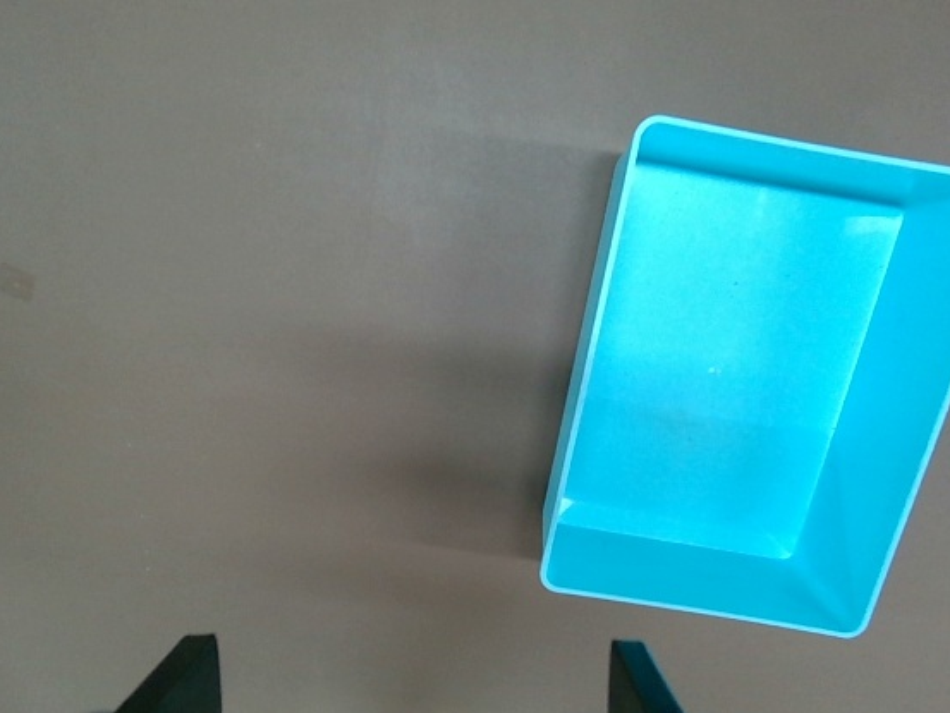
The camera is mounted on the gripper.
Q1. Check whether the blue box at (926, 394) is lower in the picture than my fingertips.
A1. no

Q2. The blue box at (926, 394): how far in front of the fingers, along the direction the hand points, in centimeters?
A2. around 28.8 cm

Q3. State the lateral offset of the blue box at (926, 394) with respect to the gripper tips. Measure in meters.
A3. 0.328 m right

